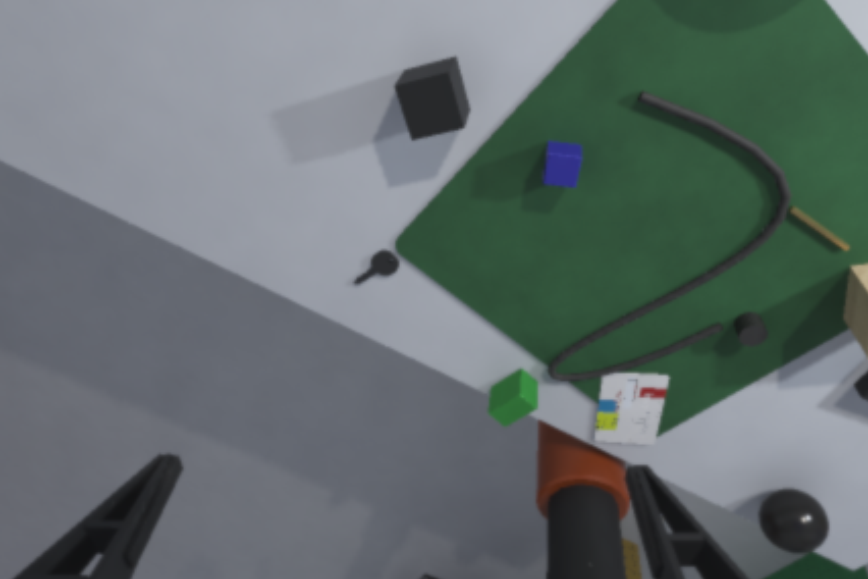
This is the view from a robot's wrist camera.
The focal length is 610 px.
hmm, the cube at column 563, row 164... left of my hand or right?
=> right
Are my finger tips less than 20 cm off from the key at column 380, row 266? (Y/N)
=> N
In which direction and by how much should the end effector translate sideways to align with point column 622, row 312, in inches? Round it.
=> 6 in right
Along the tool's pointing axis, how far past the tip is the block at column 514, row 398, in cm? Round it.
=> 28 cm
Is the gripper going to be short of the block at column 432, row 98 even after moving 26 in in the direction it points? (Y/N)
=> N
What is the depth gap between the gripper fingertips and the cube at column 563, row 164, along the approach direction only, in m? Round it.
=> 0.27 m
